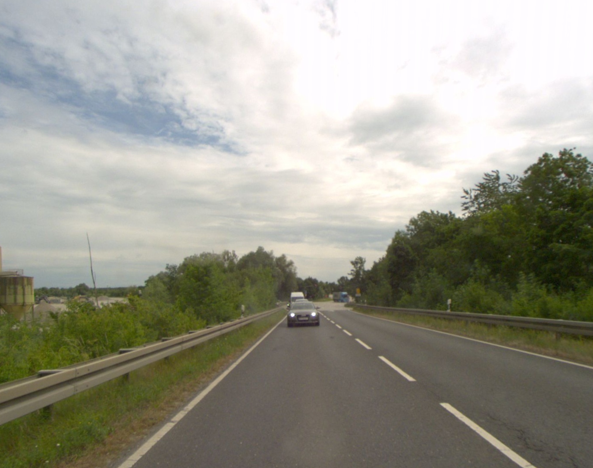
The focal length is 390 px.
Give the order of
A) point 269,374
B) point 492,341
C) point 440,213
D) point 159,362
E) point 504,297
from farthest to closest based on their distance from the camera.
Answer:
point 440,213 > point 504,297 > point 492,341 > point 269,374 > point 159,362

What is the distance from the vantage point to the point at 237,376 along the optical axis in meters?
8.08

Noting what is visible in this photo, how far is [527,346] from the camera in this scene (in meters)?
10.2

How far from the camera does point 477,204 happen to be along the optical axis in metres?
36.4

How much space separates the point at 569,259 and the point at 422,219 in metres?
27.2

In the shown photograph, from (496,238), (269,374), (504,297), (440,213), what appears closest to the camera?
(269,374)

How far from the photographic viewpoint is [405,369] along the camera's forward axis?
8.33m

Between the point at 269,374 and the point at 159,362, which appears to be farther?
the point at 269,374

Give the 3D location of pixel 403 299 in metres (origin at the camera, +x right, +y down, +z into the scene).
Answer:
(8.52, 5.26, 30.74)

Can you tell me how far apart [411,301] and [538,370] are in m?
22.3

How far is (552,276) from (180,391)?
23.8m

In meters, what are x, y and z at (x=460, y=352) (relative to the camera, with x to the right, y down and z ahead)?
(4.59, 3.30, 10.53)

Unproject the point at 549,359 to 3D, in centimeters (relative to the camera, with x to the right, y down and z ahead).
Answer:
(592, 293, 876)

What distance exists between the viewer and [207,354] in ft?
33.4

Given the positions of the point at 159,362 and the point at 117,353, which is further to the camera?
the point at 117,353

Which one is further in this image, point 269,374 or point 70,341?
point 70,341

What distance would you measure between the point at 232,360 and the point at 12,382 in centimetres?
499

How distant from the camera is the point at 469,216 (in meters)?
38.9

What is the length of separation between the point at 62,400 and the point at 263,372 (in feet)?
16.5

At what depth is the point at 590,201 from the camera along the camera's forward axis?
2207 cm

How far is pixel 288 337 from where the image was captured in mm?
16909

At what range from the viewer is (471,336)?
1364cm

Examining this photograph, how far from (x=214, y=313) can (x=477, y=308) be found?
44.1 ft
